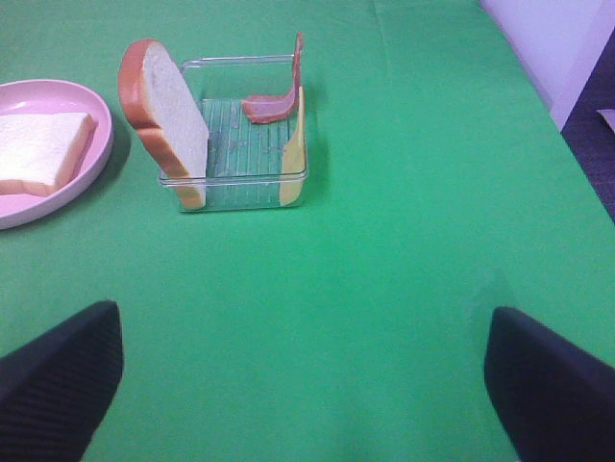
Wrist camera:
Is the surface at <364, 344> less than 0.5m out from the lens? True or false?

true

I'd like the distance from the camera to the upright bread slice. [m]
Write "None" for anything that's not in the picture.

0.410m

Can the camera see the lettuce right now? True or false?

false

